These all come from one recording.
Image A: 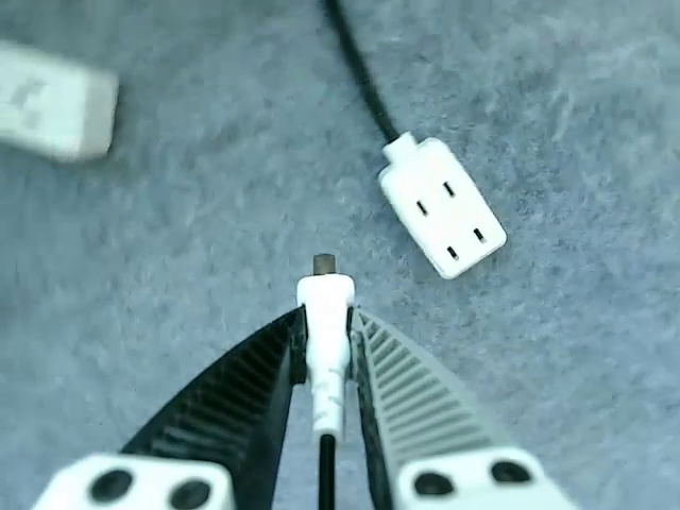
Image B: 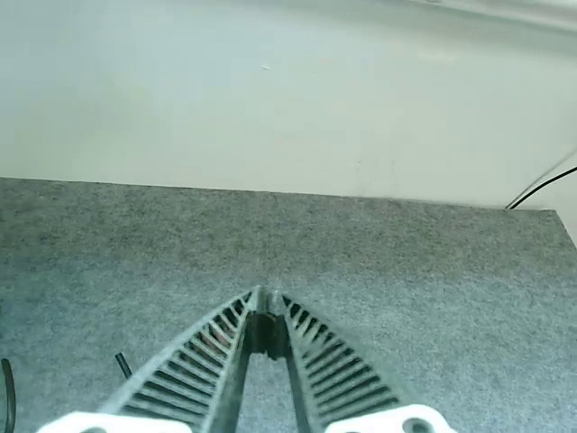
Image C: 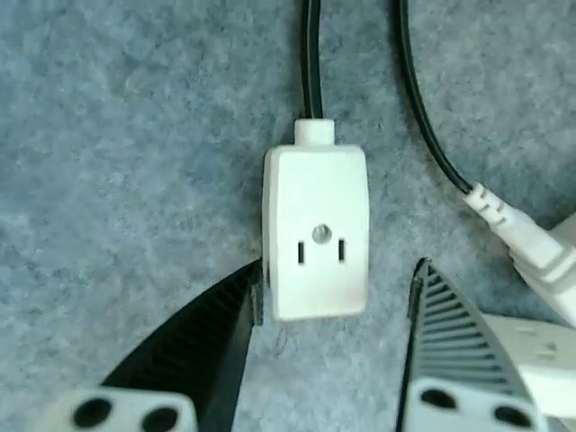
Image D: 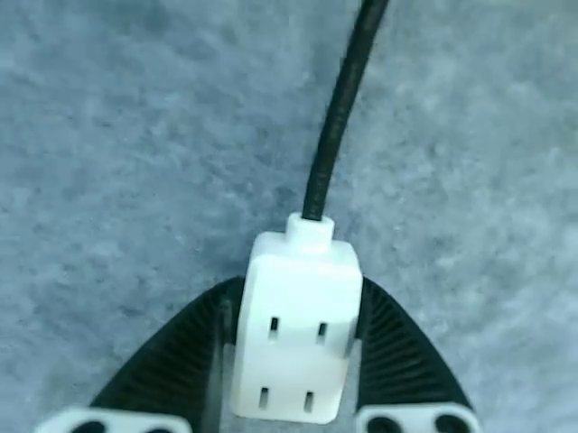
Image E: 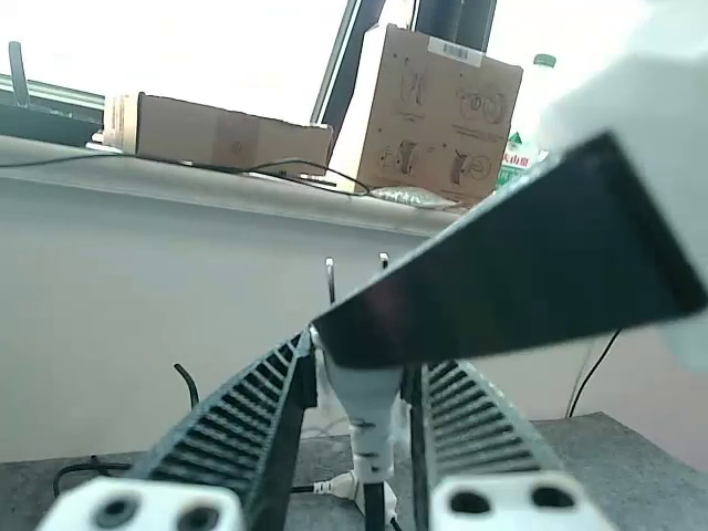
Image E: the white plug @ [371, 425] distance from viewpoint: 13.3 cm
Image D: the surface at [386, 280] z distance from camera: 12.1 cm
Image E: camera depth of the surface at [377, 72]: 54.7 cm
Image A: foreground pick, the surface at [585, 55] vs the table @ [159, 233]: the surface at [585, 55]
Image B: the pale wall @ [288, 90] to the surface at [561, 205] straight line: 36.7 cm
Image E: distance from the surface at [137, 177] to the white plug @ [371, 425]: 36.0 cm
